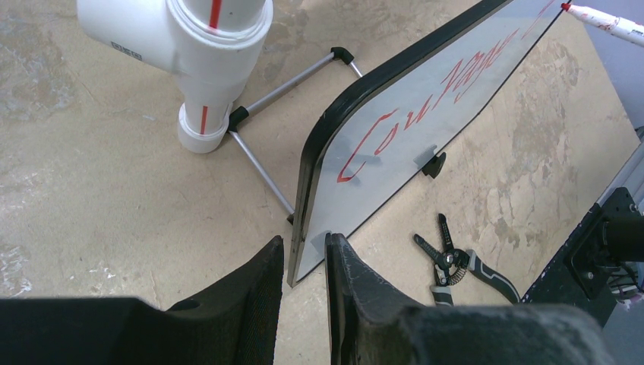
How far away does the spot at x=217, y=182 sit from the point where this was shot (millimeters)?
272 millimeters

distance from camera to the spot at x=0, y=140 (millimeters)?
219 millimeters

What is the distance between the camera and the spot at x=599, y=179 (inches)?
20.0 inches

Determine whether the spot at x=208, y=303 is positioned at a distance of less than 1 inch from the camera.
no

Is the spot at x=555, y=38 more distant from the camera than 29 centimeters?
yes

